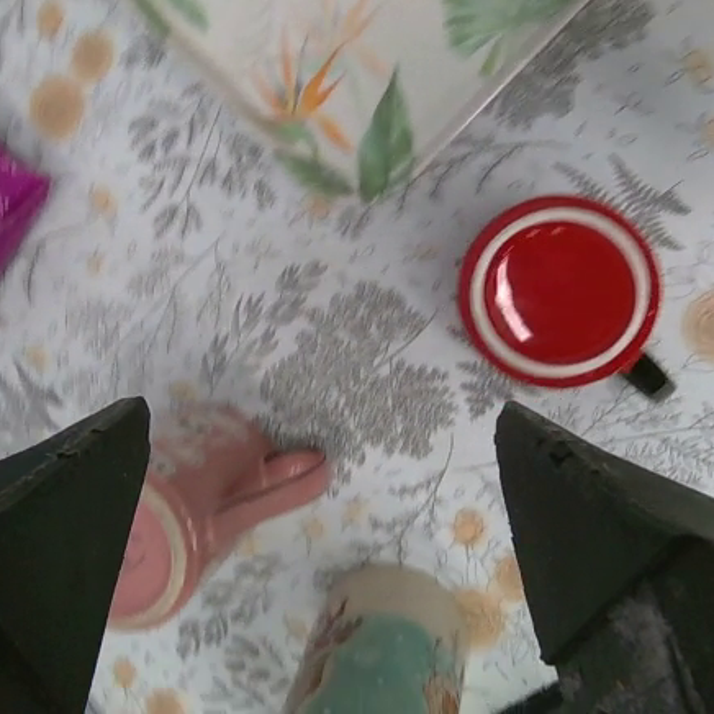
In a Ken Burns effect going from the salmon-pink mug seen at (220, 480) to the glossy red mug seen at (559, 280), does the view drift left or right?
1) left
2) right
2

A scan reads the image's pixels row by row starting from the top. Which does it reach first, the salmon-pink mug seen at (220, 480) or the glossy red mug seen at (559, 280)?
1) the salmon-pink mug
2) the glossy red mug
2

Quick one, camera's view: which side of the glossy red mug seen at (559, 280) is closer to the gripper, left or right?
1) left
2) right
1

